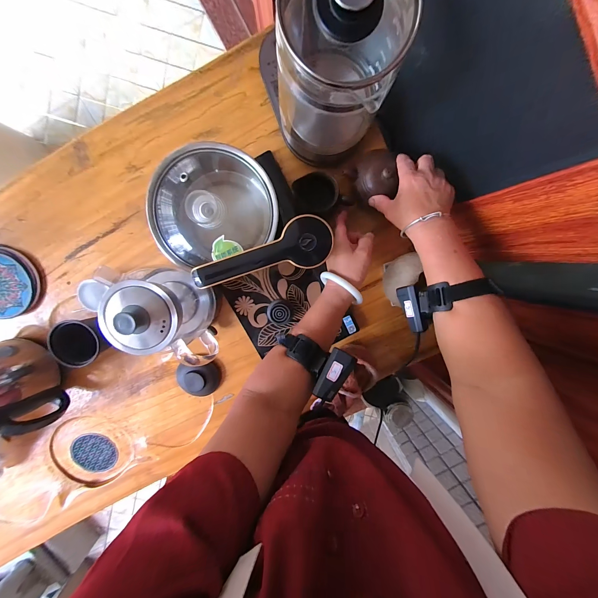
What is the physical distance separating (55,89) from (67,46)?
183 mm

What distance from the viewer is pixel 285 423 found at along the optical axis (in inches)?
12.23

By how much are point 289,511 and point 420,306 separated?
27.4cm

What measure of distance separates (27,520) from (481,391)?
2.923 feet

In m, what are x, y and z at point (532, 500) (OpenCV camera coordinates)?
(0.178, 0.154, 0.197)

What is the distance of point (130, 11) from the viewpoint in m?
0.929

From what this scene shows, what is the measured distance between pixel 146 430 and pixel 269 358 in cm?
37.0

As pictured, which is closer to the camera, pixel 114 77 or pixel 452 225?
pixel 452 225

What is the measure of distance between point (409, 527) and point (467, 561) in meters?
0.063

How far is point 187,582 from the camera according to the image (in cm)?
15.2

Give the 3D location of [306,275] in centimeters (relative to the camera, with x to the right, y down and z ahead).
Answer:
(1.4, -4.2, 45.7)

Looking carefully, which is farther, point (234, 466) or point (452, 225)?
point (452, 225)

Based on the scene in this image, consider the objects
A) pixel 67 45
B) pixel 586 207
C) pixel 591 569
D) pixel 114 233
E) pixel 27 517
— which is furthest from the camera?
pixel 67 45

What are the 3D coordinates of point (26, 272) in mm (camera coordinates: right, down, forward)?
(-452, -45, 429)

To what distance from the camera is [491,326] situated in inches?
10.49

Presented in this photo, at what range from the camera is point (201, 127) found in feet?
1.375

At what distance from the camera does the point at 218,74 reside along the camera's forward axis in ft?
1.345

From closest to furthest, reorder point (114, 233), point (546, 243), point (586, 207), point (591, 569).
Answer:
point (591, 569) < point (586, 207) < point (546, 243) < point (114, 233)

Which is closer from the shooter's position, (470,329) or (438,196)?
(470,329)

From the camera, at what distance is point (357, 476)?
0.265 m

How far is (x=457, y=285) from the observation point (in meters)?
0.304

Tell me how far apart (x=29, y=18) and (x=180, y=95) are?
44.22 inches

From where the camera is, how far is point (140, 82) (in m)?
1.011
